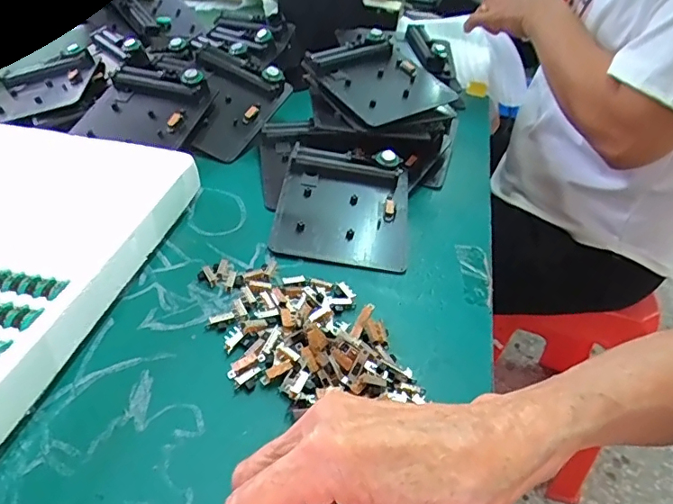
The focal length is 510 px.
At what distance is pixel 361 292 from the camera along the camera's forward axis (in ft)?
1.236

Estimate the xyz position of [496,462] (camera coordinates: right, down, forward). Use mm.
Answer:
(60, 79, 193)

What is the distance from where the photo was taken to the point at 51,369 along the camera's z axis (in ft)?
0.909

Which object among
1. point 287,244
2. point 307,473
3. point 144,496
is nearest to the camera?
point 307,473

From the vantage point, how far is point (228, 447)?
27.1cm

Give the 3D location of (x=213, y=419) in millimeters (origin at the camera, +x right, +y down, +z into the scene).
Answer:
(-68, 93, 282)

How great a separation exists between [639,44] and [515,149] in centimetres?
27.8

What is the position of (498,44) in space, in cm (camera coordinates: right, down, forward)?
(29.4, -37.6, 92.7)

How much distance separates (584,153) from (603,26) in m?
0.176

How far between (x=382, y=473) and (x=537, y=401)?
82mm

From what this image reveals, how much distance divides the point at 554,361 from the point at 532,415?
1.283m

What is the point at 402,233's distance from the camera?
1.417 ft

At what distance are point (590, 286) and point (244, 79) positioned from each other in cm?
59.0

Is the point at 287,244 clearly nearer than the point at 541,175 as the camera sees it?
Yes

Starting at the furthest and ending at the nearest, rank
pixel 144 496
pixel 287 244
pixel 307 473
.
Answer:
pixel 287 244, pixel 144 496, pixel 307 473

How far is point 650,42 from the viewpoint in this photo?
0.556 m

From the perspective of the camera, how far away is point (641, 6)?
65.7cm

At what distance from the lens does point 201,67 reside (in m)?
0.564

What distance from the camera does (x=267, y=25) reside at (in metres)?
0.668

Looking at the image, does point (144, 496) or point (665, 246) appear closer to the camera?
point (144, 496)

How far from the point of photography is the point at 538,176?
76.9cm

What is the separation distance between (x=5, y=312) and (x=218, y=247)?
15.1 centimetres
